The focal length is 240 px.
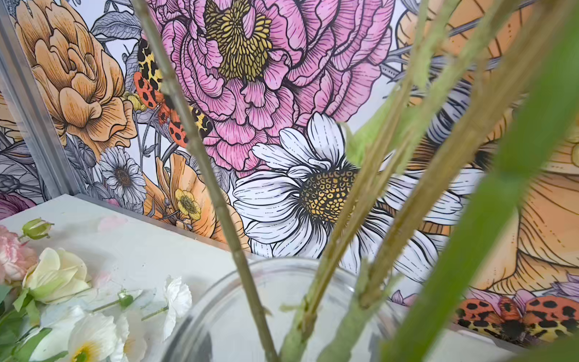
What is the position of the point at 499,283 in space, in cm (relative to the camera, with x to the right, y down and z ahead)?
(26.0, 11.8, 29.1)

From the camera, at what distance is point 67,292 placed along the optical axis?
320 mm

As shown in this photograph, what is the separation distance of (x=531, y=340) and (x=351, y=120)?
0.36m

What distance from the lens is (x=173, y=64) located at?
1.197ft

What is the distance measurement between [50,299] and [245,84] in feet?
1.20

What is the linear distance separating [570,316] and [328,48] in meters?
0.40

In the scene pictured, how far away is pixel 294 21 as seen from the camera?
0.924ft

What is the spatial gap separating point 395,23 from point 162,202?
1.554 ft

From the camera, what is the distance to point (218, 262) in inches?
15.50

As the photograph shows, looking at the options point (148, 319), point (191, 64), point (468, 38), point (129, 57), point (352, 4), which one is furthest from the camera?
point (129, 57)

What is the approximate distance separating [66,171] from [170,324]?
510 millimetres

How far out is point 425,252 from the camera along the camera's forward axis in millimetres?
313

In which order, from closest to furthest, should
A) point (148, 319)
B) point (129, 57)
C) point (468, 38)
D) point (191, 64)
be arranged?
1. point (468, 38)
2. point (148, 319)
3. point (191, 64)
4. point (129, 57)

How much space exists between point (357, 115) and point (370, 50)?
0.06m

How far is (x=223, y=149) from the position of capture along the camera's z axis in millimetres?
384

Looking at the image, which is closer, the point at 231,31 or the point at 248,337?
the point at 248,337

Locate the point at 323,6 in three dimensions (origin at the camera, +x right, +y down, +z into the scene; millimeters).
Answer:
(35, -169, 266)

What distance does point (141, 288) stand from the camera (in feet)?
1.12

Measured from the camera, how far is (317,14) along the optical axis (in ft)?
0.89

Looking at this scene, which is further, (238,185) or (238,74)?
(238,185)

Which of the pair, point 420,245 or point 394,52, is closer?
point 394,52

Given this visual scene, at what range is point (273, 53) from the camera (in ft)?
0.99

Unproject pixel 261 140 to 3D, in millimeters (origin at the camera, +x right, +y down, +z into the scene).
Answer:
(-40, -52, 351)
